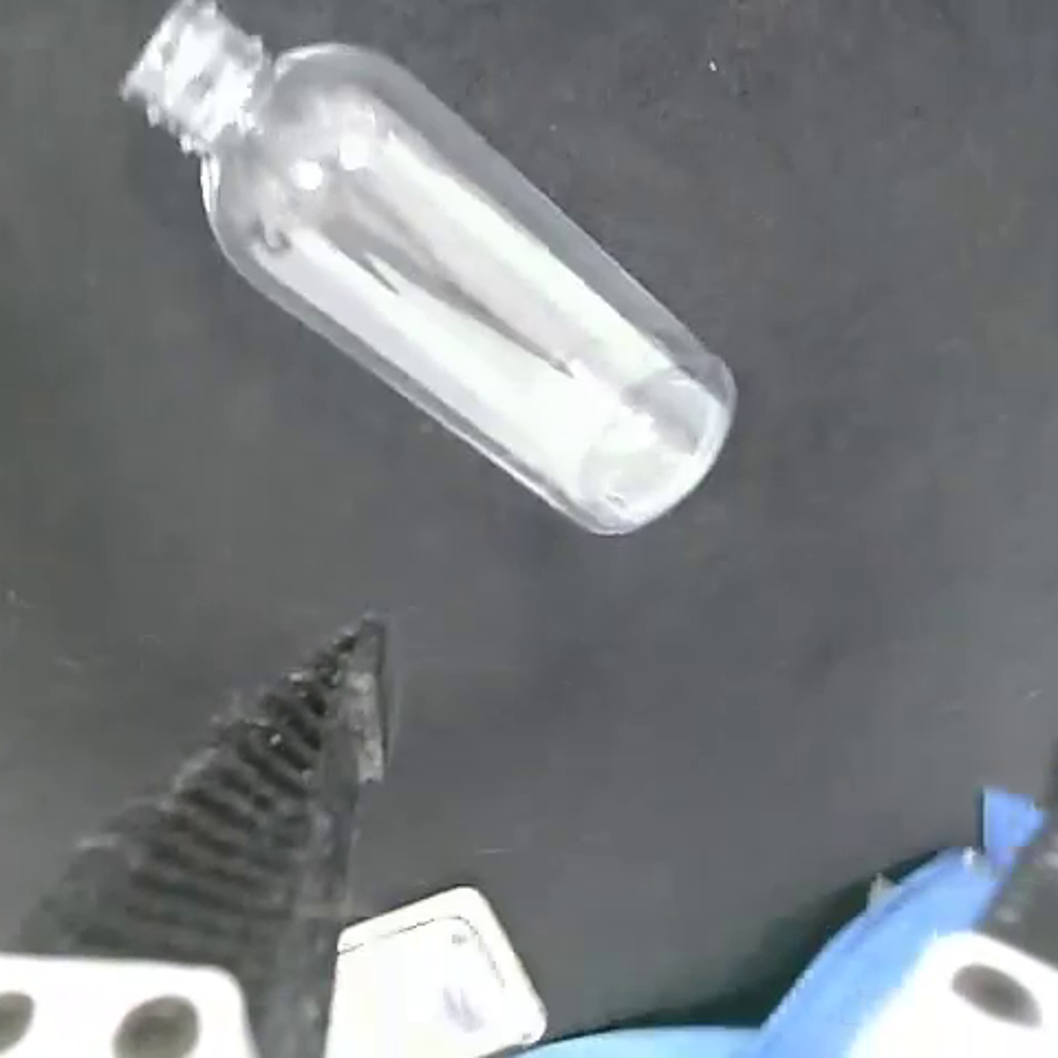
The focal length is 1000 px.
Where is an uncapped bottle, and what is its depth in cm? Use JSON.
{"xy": [450, 298], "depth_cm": 20.0}
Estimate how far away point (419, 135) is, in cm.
18.6
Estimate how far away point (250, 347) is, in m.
0.201
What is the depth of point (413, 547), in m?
0.236
